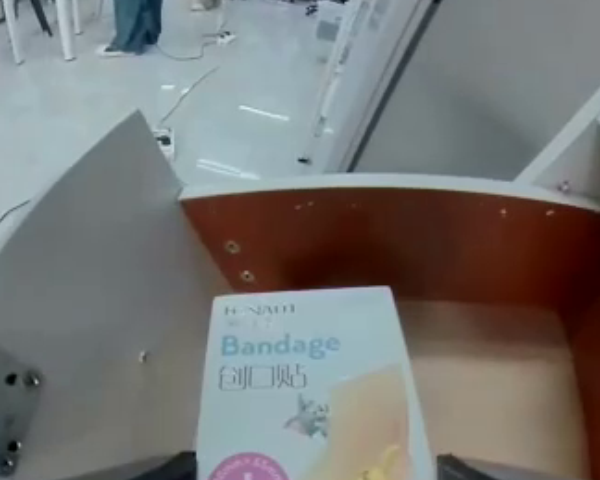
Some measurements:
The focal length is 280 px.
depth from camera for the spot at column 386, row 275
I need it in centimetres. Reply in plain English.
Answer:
The photo places the spot at column 386, row 275 at a depth of 17.9 cm.
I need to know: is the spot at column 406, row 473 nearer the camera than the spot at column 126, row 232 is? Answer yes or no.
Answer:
Yes
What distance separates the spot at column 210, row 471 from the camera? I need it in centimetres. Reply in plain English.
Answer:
The spot at column 210, row 471 is at a depth of 6.5 cm.
